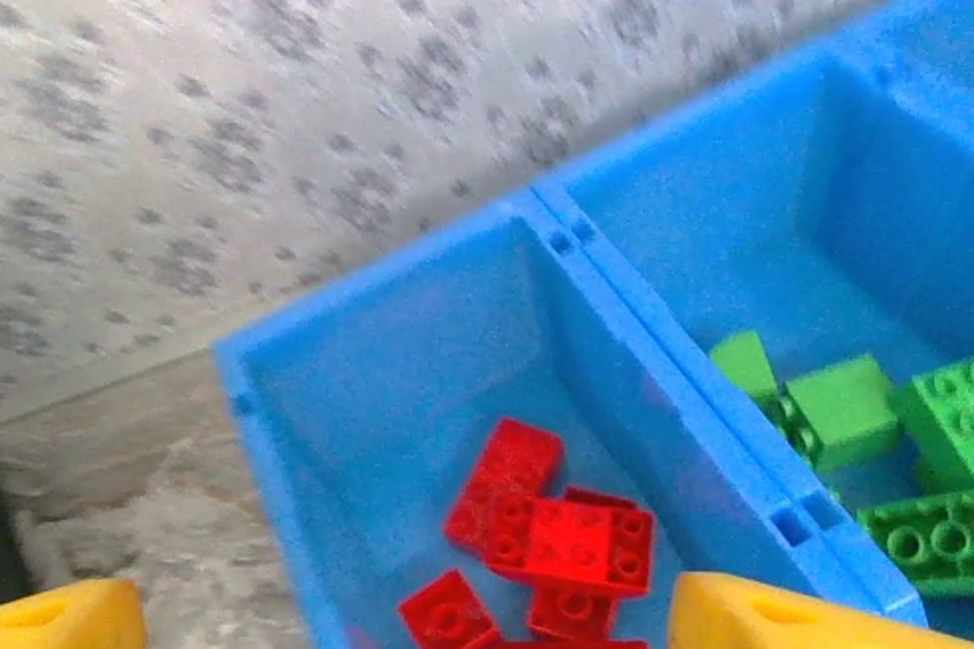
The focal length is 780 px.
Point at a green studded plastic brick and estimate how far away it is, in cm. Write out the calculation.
Location: (951, 542)
Endpoints: (935, 498), (943, 597)
Size in pixels = √((943 − 935)² + (597 − 498)²) = 99 px
Real size ≈ 3.5 cm
Depth = focal length × real size ÷ size in pixels = 780 × 3.5 ÷ 99 = 27.6 cm
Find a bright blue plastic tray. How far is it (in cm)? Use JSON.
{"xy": [824, 207], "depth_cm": 37.5}
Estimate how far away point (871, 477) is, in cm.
33.1
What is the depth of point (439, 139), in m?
0.446
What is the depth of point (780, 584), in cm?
24.0
